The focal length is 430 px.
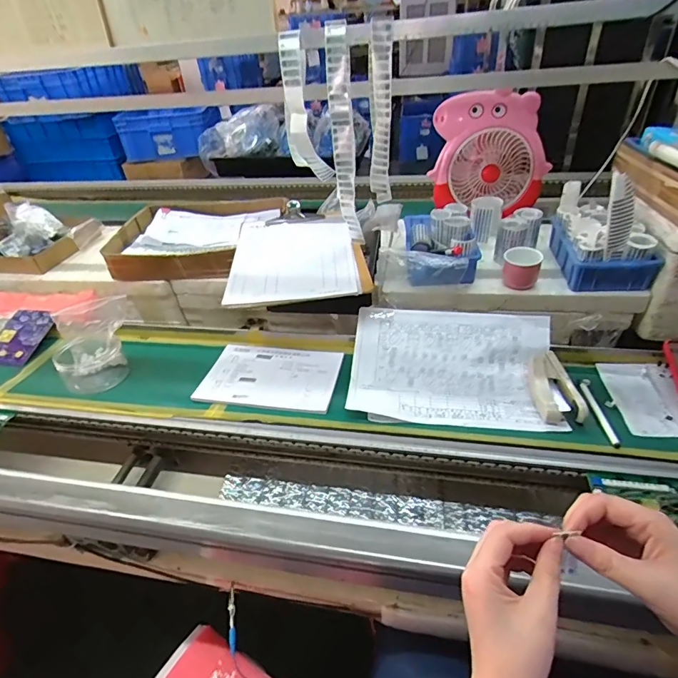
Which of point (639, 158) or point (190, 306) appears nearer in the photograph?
point (639, 158)

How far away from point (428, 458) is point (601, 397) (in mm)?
257

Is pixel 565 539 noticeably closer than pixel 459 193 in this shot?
Yes

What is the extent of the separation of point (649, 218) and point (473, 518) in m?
0.584

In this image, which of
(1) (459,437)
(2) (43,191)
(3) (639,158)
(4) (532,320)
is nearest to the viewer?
(1) (459,437)

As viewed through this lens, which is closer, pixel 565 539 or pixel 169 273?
pixel 565 539

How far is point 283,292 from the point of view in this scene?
67.2cm

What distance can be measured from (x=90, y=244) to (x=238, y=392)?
2.309ft

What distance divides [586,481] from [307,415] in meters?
0.357

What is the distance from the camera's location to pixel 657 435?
0.540m

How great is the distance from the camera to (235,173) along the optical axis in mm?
1527

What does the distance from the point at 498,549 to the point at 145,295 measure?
2.829 feet

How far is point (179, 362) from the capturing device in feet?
2.398

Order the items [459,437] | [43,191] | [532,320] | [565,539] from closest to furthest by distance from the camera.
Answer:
[565,539]
[459,437]
[532,320]
[43,191]

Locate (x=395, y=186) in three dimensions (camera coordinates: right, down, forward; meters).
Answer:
(0.175, -0.475, 1.339)

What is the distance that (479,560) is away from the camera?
308mm

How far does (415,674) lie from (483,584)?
30.7 cm

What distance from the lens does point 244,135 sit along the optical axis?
59.03 inches

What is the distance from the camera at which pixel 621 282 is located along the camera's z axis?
72.2 centimetres

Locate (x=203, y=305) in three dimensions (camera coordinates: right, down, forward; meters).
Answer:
(-0.296, -0.074, 0.934)

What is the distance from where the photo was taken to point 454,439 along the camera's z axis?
1.822 feet

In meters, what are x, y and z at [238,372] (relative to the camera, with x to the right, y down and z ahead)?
(-0.161, 0.053, 0.691)

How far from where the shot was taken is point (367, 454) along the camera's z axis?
1.870 feet
